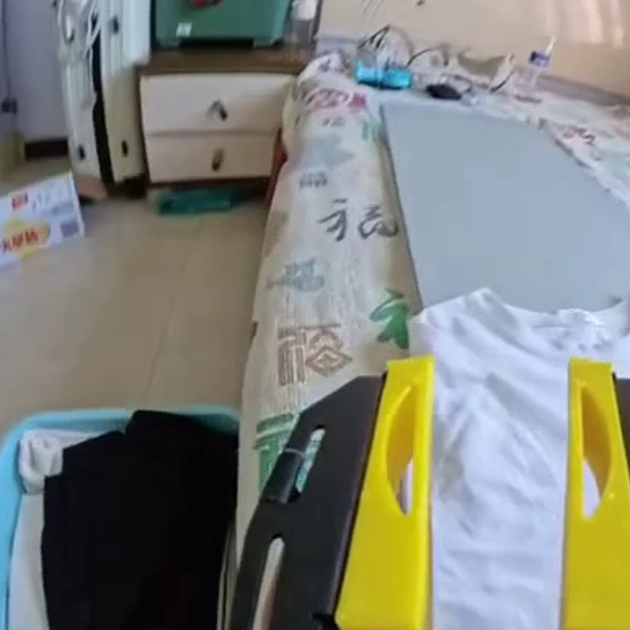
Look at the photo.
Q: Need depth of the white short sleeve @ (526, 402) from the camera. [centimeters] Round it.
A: around 40cm
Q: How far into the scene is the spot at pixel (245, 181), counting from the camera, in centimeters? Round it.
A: around 174cm
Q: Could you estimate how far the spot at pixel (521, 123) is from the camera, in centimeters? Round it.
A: around 123cm
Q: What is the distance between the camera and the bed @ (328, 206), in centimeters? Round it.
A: around 76cm
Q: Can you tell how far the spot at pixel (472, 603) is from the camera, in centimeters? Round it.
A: around 26cm
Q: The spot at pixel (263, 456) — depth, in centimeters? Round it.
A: around 41cm
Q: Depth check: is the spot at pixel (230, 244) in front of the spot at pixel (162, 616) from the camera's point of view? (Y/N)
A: N
